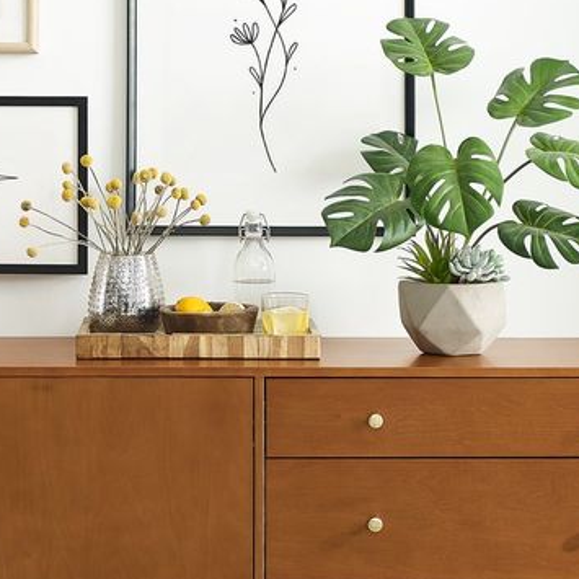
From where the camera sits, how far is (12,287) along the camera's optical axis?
111 inches

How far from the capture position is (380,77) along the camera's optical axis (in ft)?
9.37

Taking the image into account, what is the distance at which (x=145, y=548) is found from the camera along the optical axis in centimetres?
244

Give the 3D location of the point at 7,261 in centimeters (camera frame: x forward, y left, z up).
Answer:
(281, 52, 5)

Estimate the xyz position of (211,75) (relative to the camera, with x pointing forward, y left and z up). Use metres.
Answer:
(2.83, 0.14, 0.39)

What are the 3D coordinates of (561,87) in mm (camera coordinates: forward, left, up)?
(2778, -480, 355)

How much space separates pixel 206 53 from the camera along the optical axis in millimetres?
2829

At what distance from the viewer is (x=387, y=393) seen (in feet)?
8.07

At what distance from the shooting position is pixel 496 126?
2.87m

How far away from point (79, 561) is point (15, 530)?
0.38 ft

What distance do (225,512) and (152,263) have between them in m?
0.46

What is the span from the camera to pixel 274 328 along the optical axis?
2.56 metres

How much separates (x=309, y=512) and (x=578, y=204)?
2.74 feet

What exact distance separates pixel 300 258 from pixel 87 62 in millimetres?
533

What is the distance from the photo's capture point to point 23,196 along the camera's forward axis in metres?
2.81

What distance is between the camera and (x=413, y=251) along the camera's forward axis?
267cm

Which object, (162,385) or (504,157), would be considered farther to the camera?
(504,157)

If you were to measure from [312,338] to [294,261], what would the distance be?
0.37 metres

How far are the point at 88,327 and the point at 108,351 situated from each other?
123 mm

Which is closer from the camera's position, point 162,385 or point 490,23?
point 162,385
